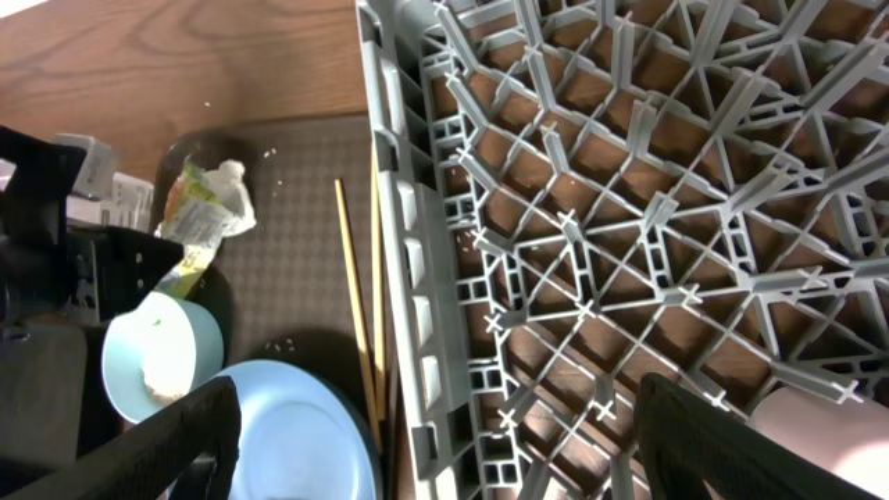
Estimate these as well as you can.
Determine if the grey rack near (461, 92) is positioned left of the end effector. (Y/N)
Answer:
N
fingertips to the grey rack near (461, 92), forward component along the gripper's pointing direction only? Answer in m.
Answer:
about 0.248 m
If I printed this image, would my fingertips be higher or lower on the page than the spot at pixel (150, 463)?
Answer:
higher
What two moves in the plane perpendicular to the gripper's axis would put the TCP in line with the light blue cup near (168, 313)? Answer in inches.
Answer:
10.3 in to the left; 6.4 in down
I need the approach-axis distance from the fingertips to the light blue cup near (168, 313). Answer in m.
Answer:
about 0.289 m
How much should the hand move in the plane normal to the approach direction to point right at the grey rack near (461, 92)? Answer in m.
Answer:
0.013 m to the right; 0.040 m up
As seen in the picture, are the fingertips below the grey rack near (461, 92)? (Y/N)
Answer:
Y
